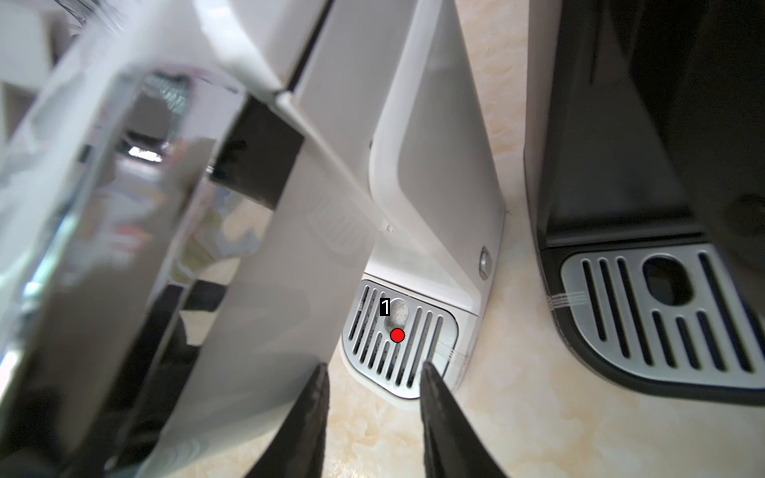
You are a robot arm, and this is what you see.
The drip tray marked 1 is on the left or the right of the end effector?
Easy: right.
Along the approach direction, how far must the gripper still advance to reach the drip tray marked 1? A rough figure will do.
0.10 metres in the pointing direction.
